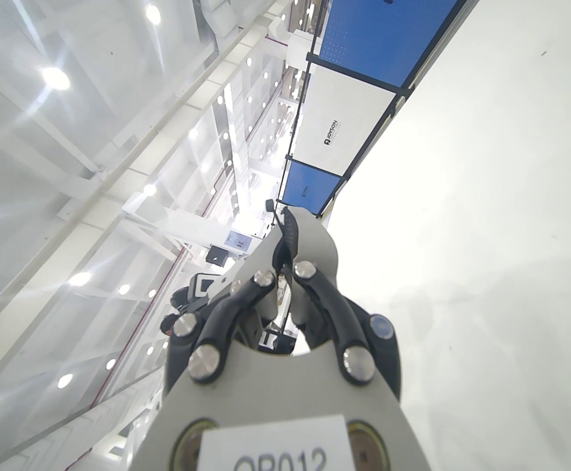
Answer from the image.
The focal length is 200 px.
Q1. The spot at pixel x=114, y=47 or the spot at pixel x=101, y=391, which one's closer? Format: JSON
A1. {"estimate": "spot at pixel x=114, y=47"}

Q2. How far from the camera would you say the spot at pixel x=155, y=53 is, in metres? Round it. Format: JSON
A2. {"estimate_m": 3.5}

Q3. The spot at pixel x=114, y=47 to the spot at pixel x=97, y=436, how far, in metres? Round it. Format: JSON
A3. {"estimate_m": 7.1}

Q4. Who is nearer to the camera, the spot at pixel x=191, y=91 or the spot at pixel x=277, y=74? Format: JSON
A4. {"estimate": "spot at pixel x=191, y=91"}

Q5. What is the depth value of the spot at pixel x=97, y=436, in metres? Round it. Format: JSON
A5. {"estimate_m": 3.9}

